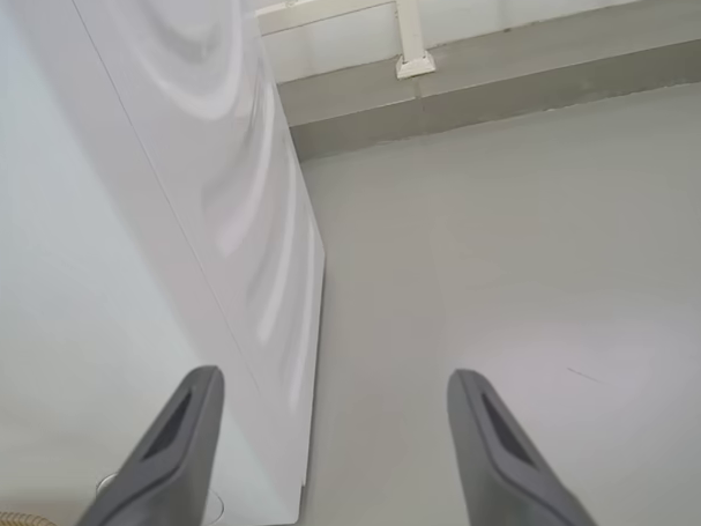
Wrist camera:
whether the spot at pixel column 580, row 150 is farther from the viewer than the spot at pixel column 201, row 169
yes
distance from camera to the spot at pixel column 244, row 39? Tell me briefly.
Around 21.7 inches.
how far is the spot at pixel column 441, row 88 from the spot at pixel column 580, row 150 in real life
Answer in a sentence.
My estimate is 10.3 inches.
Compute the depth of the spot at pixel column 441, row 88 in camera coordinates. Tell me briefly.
About 39.2 inches.
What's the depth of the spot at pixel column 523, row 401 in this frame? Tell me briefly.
21.2 inches, roughly.
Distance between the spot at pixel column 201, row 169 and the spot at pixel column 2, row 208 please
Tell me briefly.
approx 5.5 inches
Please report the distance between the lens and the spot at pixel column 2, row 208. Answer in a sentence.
It's about 10.9 inches away.
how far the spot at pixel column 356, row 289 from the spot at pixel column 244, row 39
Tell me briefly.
Best guess: 13.0 inches.
